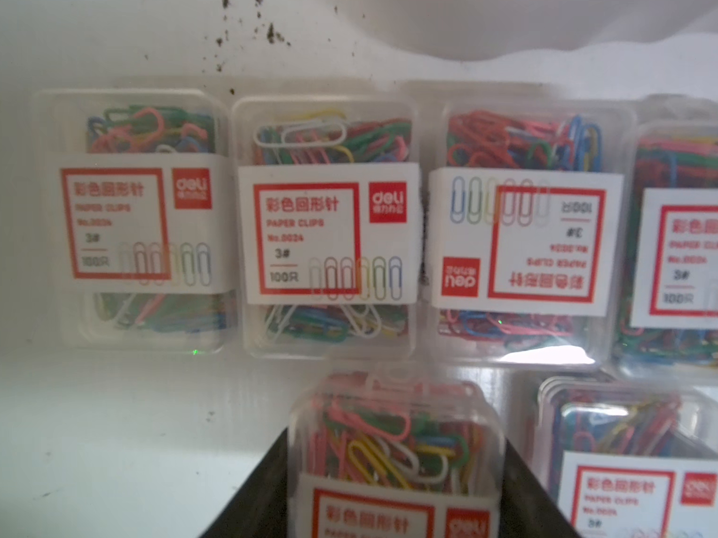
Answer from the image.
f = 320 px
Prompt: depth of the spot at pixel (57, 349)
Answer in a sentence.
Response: The camera is separated from the spot at pixel (57, 349) by 12.8 cm.

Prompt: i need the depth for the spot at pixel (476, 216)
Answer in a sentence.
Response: From the viewpoint of this photo, the spot at pixel (476, 216) is 7.9 cm away.

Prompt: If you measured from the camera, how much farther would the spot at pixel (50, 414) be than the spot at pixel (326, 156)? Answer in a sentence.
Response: Taking the spot at pixel (326, 156) as the reference, the spot at pixel (50, 414) is farther away by 4.5 cm.

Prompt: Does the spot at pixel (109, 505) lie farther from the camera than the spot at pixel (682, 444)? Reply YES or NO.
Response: YES

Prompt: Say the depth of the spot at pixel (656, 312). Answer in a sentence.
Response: The estimated depth of the spot at pixel (656, 312) from the camera is 7.7 cm.

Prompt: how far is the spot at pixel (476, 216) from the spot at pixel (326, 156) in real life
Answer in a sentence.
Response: Going straight from the spot at pixel (326, 156) to the spot at pixel (476, 216) covers 4.3 cm.

